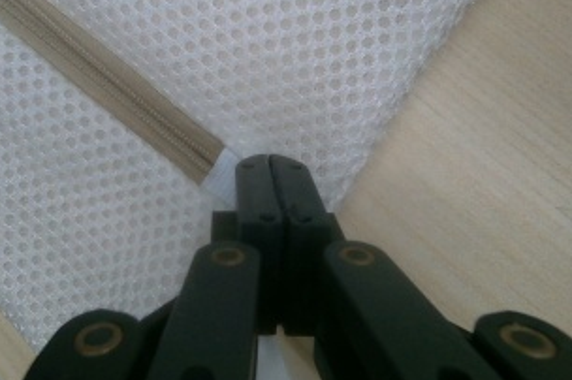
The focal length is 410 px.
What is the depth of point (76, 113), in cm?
9.7
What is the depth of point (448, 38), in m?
0.101
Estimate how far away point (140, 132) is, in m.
0.097
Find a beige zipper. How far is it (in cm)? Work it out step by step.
Position in the image: (110, 83)
Endpoints: (51, 63), (79, 27)
Apparent span = √((79 − 51)² + (63 − 27)²) = 46 px
Real span ≈ 1.1 cm
Distance from the camera = focal length × real span ÷ apparent span = 410 × 1.1 ÷ 46 = 9.8 cm
